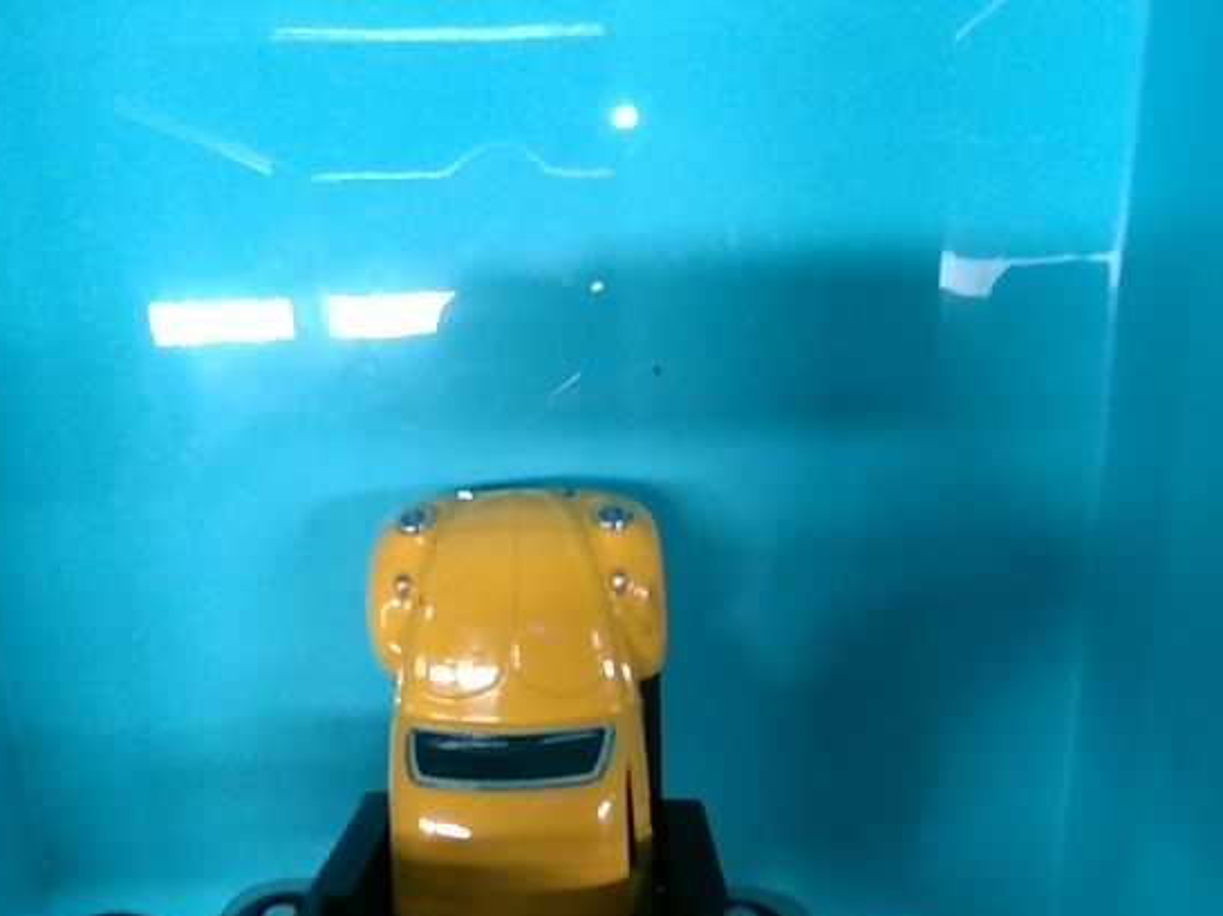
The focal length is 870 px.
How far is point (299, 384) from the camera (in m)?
0.162
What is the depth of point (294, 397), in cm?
16.2
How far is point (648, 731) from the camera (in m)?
0.161
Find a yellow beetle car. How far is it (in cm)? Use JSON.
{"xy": [514, 787], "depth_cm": 13.2}
